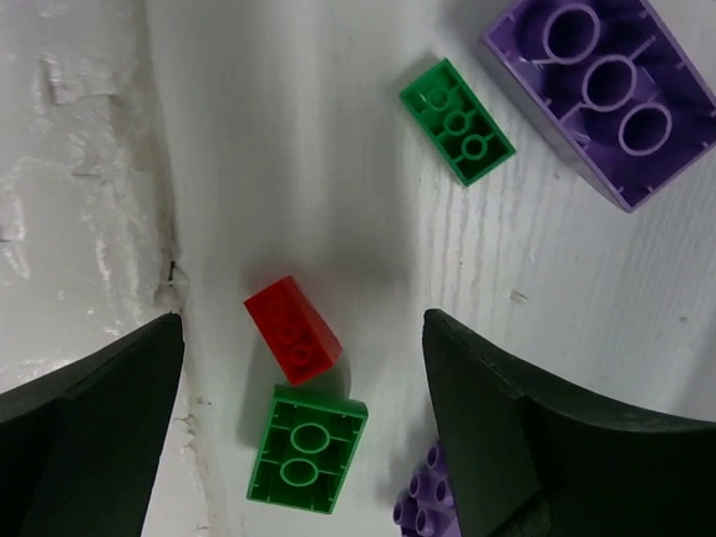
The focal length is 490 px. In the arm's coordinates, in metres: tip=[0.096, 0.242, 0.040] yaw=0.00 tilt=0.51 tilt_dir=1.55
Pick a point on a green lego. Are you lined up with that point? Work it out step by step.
Green lego: pixel (313, 432)
Where the gripper would land: (303, 308)
Error right in the picture ≈ 0.002 m
Error up in the picture ≈ -0.044 m
Picture right, in the arm's axes = (cos(yaw), sin(yaw)) = (cos(0.00), sin(0.00)) = (1.000, 0.000)
Picture up, in the arm's axes = (-sin(yaw), cos(yaw)) = (0.000, 1.000)
Move = error right × picture right + error up × picture up = 0.002 × (1.000, 0.000) + (-0.044) × (0.000, 1.000) = (0.002, -0.044) m
Target = tip + move = (0.096, 0.242) + (0.002, -0.044) = (0.098, 0.198) m
Length of the move = √(0.002² + (-0.044)²) = 0.044 m
Lined up (within 0.02 m)? 0.044 ≥ 0.02, so no
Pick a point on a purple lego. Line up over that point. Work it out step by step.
Purple lego: pixel (582, 50)
Where the gripper would land: (303, 308)
Error right in the picture ≈ 0.069 m
Error up in the picture ≈ 0.075 m
Picture right, in the arm's axes = (cos(yaw), sin(yaw)) = (cos(0.00), sin(0.00)) = (1.000, 0.000)
Picture up, in the arm's axes = (-sin(yaw), cos(yaw)) = (0.000, 1.000)
Move = error right × picture right + error up × picture up = 0.069 × (1.000, 0.000) + 0.075 × (0.000, 1.000) = (0.069, 0.075) m
Target = tip + move = (0.096, 0.242) + (0.069, 0.075) = (0.165, 0.317) m
Length of the move = √(0.069² + 0.075²) = 0.102 m
Lined up before the move (within 0.02 m)? 0.102 ≥ 0.02, so no
